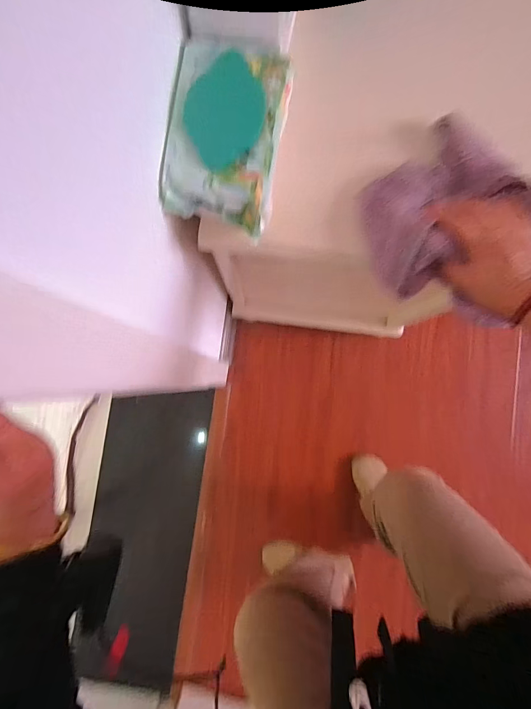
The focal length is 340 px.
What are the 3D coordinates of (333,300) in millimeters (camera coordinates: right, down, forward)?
(155, -122, 777)

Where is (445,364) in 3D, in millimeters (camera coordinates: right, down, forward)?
(477, 26, 907)

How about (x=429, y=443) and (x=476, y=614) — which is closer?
(x=476, y=614)

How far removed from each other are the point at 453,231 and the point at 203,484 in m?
0.807

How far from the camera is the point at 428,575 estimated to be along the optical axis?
447 millimetres

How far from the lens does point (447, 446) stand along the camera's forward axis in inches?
36.41

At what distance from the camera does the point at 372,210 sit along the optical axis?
373mm

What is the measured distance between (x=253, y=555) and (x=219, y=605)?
148 mm

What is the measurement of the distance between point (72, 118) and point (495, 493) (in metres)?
1.206

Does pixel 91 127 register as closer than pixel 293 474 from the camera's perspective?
Yes

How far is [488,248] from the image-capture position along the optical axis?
342 mm

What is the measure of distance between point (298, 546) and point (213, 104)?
0.919m

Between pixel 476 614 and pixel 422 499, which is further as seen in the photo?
pixel 422 499

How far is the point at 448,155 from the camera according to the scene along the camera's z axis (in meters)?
0.391

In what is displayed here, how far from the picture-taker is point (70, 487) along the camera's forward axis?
0.876 meters

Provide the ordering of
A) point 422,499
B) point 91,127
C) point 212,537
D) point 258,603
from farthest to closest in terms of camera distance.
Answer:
point 212,537 > point 258,603 > point 422,499 > point 91,127

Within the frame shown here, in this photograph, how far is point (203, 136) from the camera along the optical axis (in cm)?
33.5

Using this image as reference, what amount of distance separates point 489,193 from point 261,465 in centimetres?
75.4

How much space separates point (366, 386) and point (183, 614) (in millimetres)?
761

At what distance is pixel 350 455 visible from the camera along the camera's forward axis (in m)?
0.903

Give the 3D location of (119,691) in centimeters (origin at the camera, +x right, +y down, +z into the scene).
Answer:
(-35.5, 81.5, 82.7)

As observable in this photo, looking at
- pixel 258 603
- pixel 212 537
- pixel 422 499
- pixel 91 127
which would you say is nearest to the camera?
pixel 91 127

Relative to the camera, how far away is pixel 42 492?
0.786ft
